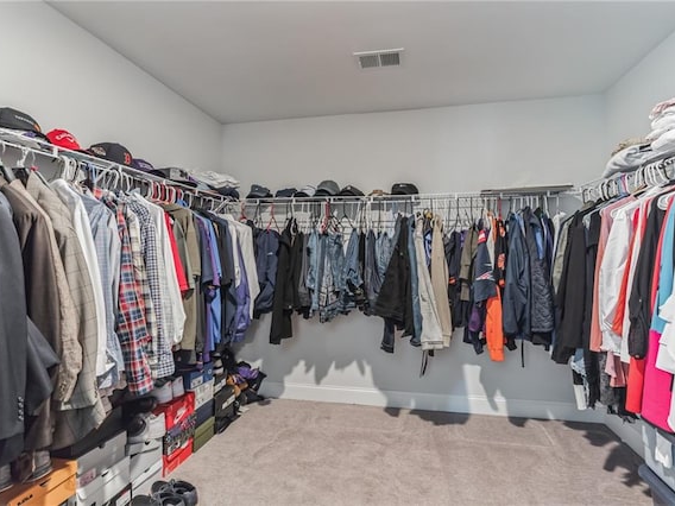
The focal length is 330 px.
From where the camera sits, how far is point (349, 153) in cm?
307

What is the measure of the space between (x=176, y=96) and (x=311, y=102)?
1.11 m

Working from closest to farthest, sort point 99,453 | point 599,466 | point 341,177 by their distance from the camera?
point 99,453 → point 599,466 → point 341,177

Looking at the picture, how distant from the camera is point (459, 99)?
8.93 ft

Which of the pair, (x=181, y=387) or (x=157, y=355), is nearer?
(x=157, y=355)

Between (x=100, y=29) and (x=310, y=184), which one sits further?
(x=310, y=184)

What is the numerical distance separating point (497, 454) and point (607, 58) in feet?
9.02

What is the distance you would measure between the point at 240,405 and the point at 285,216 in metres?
1.71

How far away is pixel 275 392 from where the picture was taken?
312cm

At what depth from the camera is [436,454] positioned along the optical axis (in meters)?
2.14

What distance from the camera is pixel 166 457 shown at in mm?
2037

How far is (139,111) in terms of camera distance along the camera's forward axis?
2.43 metres

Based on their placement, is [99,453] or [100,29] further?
[100,29]

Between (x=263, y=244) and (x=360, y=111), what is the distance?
4.90 ft

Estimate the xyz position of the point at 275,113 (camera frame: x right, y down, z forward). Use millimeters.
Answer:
(-574, -1303, 3107)

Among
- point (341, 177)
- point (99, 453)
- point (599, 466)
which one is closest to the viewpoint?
point (99, 453)

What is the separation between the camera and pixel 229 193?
290 centimetres

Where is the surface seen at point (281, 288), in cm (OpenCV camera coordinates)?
(-46, 29, 274)

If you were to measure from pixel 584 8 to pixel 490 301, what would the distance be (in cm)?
176

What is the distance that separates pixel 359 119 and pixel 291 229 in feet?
3.96

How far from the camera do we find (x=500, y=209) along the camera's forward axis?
2.69 m

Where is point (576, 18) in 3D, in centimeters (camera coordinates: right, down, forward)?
(133, -131, 176)

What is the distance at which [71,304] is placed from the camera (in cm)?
123
